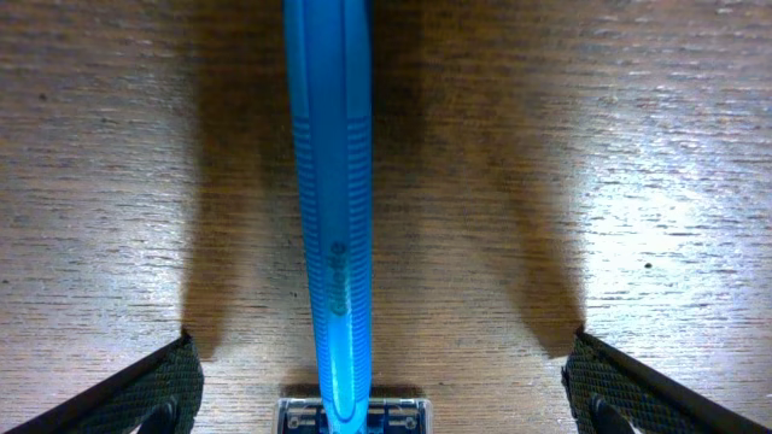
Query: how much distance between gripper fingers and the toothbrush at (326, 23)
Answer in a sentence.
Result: From the fingertips, the distance to the toothbrush at (326, 23) comes to 7.6 cm.
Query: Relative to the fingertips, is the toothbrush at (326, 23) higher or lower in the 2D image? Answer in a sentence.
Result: The toothbrush at (326, 23) is higher in the 2D image.
